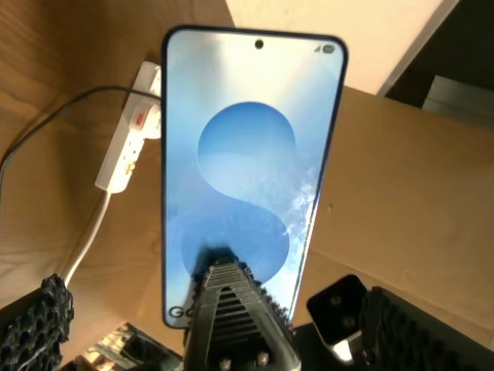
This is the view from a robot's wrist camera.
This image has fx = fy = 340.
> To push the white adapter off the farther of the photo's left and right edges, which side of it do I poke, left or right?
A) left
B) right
A
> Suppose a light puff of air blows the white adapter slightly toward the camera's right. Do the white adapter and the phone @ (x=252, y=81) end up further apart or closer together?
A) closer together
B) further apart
A
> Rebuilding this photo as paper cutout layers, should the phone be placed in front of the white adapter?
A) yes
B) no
A
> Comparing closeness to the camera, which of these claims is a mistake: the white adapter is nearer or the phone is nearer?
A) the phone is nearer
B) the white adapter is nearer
B
